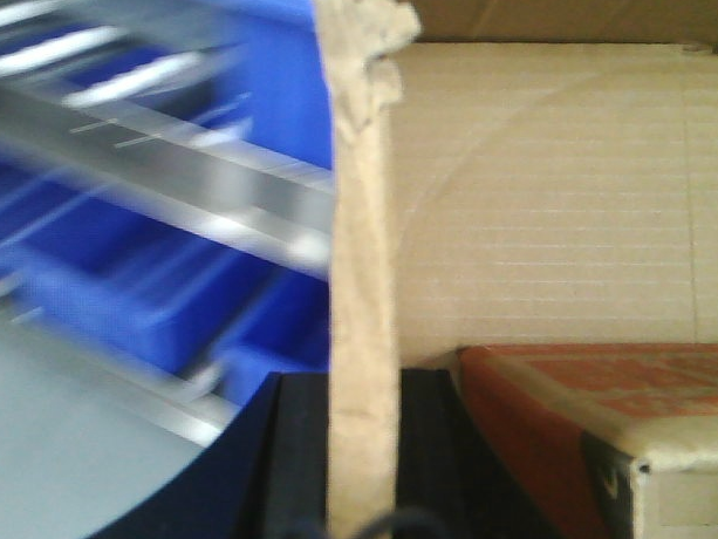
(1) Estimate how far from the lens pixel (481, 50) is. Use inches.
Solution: That's 10.5 inches.
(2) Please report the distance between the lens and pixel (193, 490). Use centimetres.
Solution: I'd estimate 7.3 centimetres.
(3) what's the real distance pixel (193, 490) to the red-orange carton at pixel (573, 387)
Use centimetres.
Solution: It's about 9.3 centimetres.
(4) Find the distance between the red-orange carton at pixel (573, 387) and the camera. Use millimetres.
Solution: 135 millimetres, roughly.
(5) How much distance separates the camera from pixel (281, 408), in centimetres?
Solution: Approximately 9.7 centimetres.
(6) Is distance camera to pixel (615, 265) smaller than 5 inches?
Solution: No
